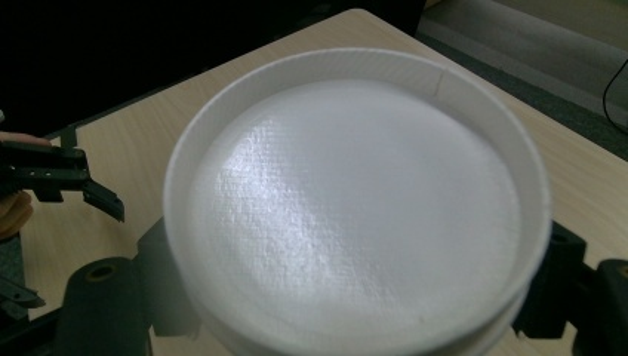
The spot at <470, 15> and the spot at <80, 235> differ in depth, and the closer of them is the spot at <80, 235>.
The distance of the spot at <212, 165> from the spot at <261, 106> is about 1.0 inches.
Along the camera's viewing axis, the spot at <261, 106> is 4.0 inches out.
Going straight from the spot at <218, 83> to the spot at <470, 15> covers 59.7 inches.
The direct distance between the spot at <80, 235> and the spot at <538, 103> works out to 64.3 inches.
The distance from the camera to the spot at <212, 165> comes out to 3.5 inches.
The spot at <378, 43> is at a depth of 20.6 inches.
